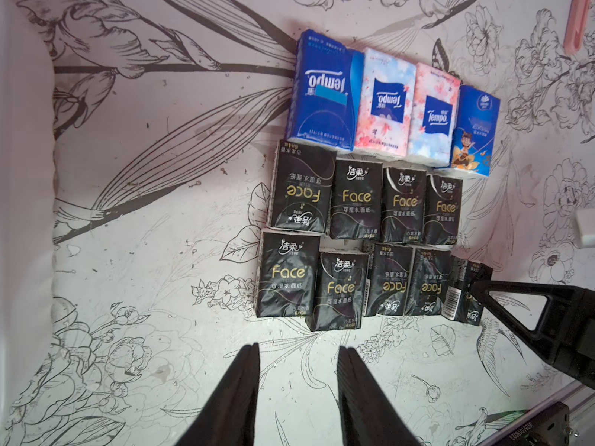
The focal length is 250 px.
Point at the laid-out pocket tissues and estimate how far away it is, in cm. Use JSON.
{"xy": [357, 204], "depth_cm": 20.7}
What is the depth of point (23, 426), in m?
0.17
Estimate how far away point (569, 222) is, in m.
0.35
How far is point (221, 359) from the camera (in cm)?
20.5
